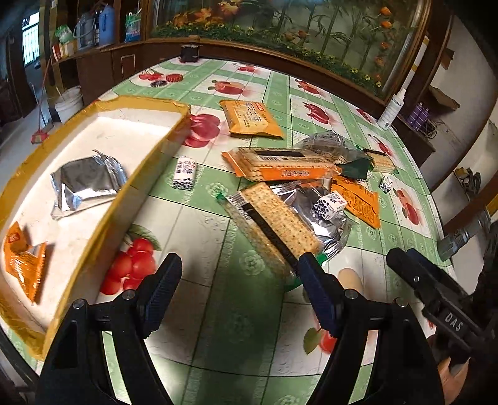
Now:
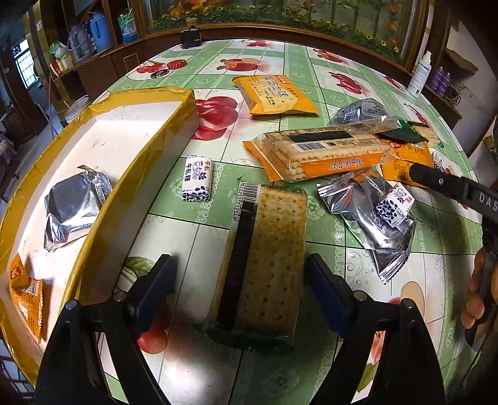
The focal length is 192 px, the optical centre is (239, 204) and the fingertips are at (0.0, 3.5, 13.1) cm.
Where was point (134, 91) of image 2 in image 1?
[141, 98]
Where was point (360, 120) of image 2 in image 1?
[315, 145]
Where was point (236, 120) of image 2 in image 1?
[217, 135]
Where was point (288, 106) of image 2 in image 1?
[259, 129]
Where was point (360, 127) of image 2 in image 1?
[314, 150]
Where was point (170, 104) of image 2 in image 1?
[170, 114]
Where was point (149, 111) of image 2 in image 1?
[151, 116]
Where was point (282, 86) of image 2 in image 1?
[258, 112]
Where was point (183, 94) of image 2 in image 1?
[183, 108]
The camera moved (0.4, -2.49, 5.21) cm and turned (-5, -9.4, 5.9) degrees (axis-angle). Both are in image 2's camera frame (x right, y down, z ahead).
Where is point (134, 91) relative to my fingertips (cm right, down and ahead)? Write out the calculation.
Same point in image 1: (141, 98)
Lens distortion: significant, but it mostly cancels in the depth
Without the rotation = (141, 98) rotated by (5, 9.4, -5.9) degrees = (164, 93)
Disparity in x = 164 - 134 = 30 px
Pixels from centre = 164 - 239 = -75 px
Depth = (focal length · move right - pixels from centre · move ahead) / disparity = (192 · 0.4 - (-75) · 5.21) / 30 = (76.8 - (-390.75)) / 30 = 467.55 / 30 = 15.6 cm
Right of the camera ≈ -11.2 cm
Down from the camera ≈ -12.0 cm
Offset = (right, down, depth) - fingertips = (-11.2, -12.0, 15.6) - (0.0, 3.5, 13.1) = (-11.2, -15.5, 2.5) cm
Is that point where the fingertips would close? no
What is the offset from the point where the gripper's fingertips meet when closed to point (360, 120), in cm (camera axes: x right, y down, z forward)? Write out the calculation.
Same point in image 1: (315, 145)
Lens distortion: too large to triangulate
Depth ≈ 15.2 cm
Right of the camera ≈ 12.3 cm
Down from the camera ≈ -8.4 cm
Offset = (right, down, depth) - fingertips = (12.3, -8.4, 15.2) - (0.0, 3.5, 13.1) = (12.3, -11.9, 2.1) cm
Is that point where the fingertips would close? no
